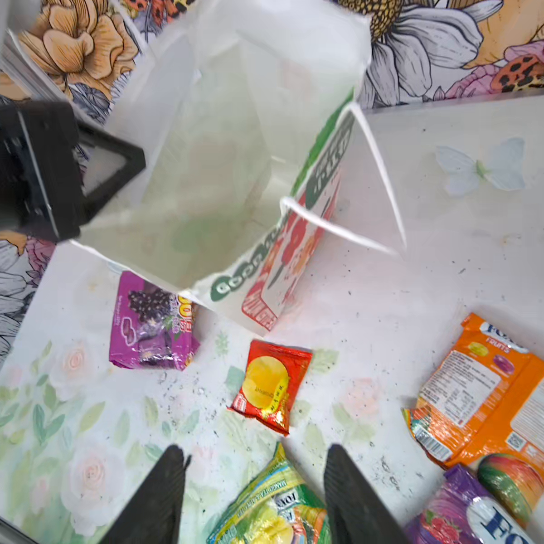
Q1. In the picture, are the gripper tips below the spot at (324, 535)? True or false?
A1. False.

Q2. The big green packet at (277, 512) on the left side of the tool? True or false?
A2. false

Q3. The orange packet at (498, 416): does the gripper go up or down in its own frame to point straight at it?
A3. Go down.

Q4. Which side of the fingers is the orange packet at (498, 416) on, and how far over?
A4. Best guess: 23.3 centimeters right.

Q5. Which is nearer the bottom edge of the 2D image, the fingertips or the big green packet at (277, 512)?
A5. The big green packet at (277, 512) is nearer the bottom of the 2D image than the fingertips.

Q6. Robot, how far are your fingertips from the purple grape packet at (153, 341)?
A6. roughly 35.5 centimeters

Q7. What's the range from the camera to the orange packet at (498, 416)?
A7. It's about 28.5 centimeters away.

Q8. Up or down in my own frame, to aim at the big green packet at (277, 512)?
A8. Looks like down.

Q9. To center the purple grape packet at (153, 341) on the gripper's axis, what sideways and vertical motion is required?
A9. Go 13.2 centimeters left and 16.3 centimeters down.

